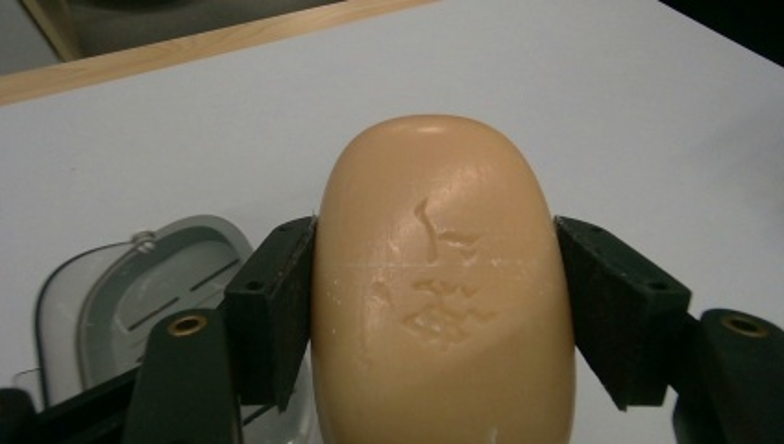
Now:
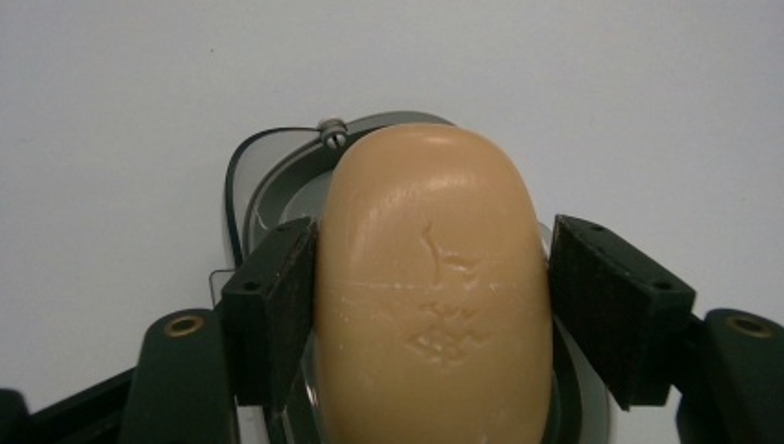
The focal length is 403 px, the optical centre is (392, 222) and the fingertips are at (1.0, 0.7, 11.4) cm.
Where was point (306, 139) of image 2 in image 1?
[121, 251]
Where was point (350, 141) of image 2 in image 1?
[162, 243]
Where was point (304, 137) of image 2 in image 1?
[121, 249]
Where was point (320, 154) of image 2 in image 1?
[135, 260]
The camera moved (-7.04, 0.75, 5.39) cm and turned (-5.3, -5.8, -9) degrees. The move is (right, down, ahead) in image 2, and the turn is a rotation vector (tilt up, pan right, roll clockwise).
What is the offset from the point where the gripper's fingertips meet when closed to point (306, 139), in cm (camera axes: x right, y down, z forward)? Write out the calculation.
Match in image 1: (121, 251)
Lens distortion: small
With the camera's turn undone = (121, 251) rotated by (5.3, 5.8, 9) degrees = (178, 176)
Disparity in x = 178 - 306 = -128 px
Pixels from centre = 178 - 392 = -214 px
Depth = (focal length * move right - pixels from centre * move ahead) / disparity = (403 * (-7.04) - (-214) * 5.39) / (-128) = (-2837.12 - (-1153.46)) / (-128) = -1683.66 / (-128) = 13.2 cm
Right of the camera = (x - centre x) * depth / focal length = (306 - 392) * 13.2 / 403 = -2.8 cm
Down from the camera = (y - centre y) * depth / focal length = (139 - 222) * 13.2 / 403 = -2.7 cm
From the fingertips = (right, down, depth) - fingertips = (-2.8, -2.7, 13.2) - (1.0, 0.7, 11.4) = (-3.8, -3.4, 1.8) cm
Between the fingers? no
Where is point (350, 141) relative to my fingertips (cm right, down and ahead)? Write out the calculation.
Match in image 1: (162, 243)
Lens distortion: small
With the camera's turn undone = (162, 243) rotated by (5.3, 5.8, 9) degrees = (215, 174)
Disparity in x = 215 - 350 = -135 px
Pixels from centre = 215 - 392 = -177 px
Depth = (focal length * move right - pixels from centre * move ahead) / disparity = (403 * (-7.04) - (-177) * 5.39) / (-135) = (-2837.12 - (-954.03)) / (-135) = -1883.09 / (-135) = 13.9 cm
Right of the camera = (x - centre x) * depth / focal length = (350 - 392) * 13.9 / 403 = -1.4 cm
Down from the camera = (y - centre y) * depth / focal length = (141 - 222) * 13.9 / 403 = -2.8 cm
From the fingertips = (right, down, depth) - fingertips = (-1.4, -2.8, 13.9) - (1.0, 0.7, 11.4) = (-2.4, -3.5, 2.5) cm
Between the fingers? no
